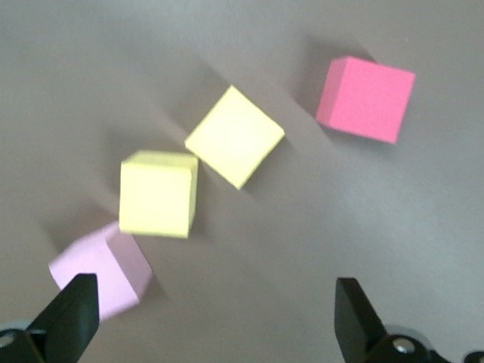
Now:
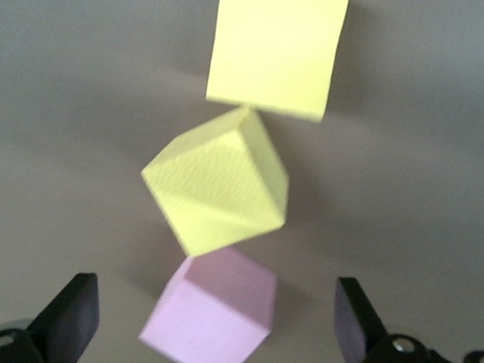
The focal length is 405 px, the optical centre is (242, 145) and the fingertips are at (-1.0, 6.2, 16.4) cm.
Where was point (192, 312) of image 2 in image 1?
[96, 263]
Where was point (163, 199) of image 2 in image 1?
[123, 186]
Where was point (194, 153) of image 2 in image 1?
[158, 169]
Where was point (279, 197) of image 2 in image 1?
[190, 219]
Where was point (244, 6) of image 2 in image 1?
[230, 112]
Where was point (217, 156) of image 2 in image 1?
[170, 178]
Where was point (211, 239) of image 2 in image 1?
[138, 224]
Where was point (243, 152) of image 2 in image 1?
[188, 184]
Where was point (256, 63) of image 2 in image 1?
[221, 143]
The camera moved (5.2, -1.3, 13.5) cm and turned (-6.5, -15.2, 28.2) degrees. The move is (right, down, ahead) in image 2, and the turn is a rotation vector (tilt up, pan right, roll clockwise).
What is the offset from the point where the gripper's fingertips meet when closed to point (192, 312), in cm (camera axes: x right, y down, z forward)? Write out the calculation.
Match in image 1: (96, 263)
Lens distortion: small
With the camera's turn undone = (96, 263) rotated by (6.5, 15.2, -28.2) degrees = (264, 238)
Disparity in y = 238 - 312 = -74 px
Pixels from centre = 238 - 145 = 93 px
Depth = (focal length · move down - pixels from centre · move ahead) / disparity = (405 · (-1.3) - 93 · 13.5) / (-74) = (-526.5 - 1255.5) / (-74) = -1782 / (-74) = 24.1 cm
Right of the camera = (x - centre x) · depth / focal length = (192 - 242) · 24.1 / 405 = -3.0 cm
Down from the camera = (y - centre y) · depth / focal length = (312 - 145) · 24.1 / 405 = 9.9 cm
From the fingertips = (right, down, depth) - fingertips = (-3.0, 9.9, 24.1) - (-1.0, 6.2, 16.4) = (-2.0, 3.7, 7.7) cm
Between the fingers? no
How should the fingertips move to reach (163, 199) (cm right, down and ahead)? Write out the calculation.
Match in image 1: (123, 186)
Lens distortion: small
With the camera's turn undone = (123, 186) rotated by (6.5, 15.2, -28.2) degrees = (251, 164)
Disparity in x = 251 - 163 = 88 px
Pixels from centre = 251 - 242 = 9 px
Depth = (focal length · move right - pixels from centre · move ahead) / disparity = (405 · 5.2 - 9 · 13.5) / 88 = (2106 - 121.5) / 88 = 1984.5 / 88 = 22.6 cm
Right of the camera = (x - centre x) · depth / focal length = (163 - 242) · 22.6 / 405 = -4.4 cm
Down from the camera = (y - centre y) · depth / focal length = (199 - 145) · 22.6 / 405 = 3.0 cm
From the fingertips = (right, down, depth) - fingertips = (-4.4, 3.0, 22.6) - (-1.0, 6.2, 16.4) = (-3.4, -3.2, 6.2) cm
Between the fingers? no
